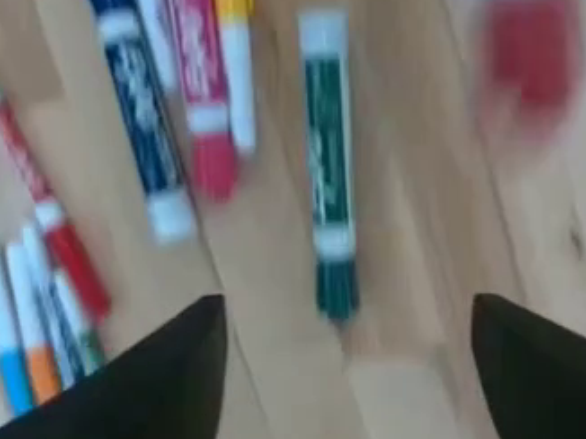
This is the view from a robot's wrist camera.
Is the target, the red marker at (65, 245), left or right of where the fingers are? Left, no doubt.
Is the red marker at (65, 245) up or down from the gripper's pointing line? Move the gripper down.
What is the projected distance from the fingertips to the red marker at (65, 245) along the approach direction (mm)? Something like 144mm.
